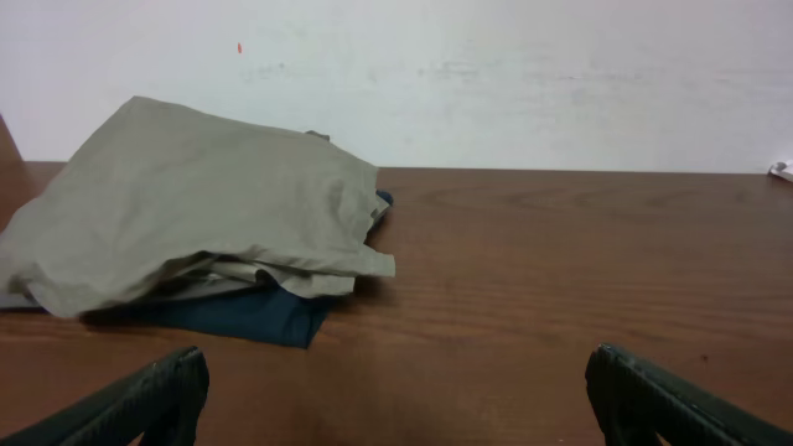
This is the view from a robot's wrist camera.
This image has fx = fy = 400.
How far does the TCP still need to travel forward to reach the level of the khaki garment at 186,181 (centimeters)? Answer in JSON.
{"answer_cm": 26.0}
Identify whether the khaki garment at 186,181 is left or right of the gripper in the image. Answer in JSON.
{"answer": "left"}
